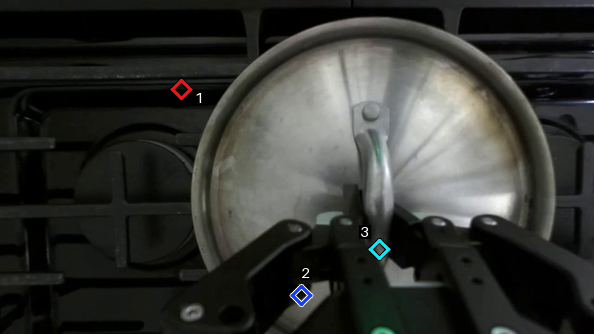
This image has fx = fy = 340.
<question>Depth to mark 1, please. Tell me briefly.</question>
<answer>Close to 29.4 cm.</answer>
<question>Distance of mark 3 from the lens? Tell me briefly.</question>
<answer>Around 13.8 cm.</answer>
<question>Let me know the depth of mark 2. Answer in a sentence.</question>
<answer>Its depth is about 12.5 cm.</answer>
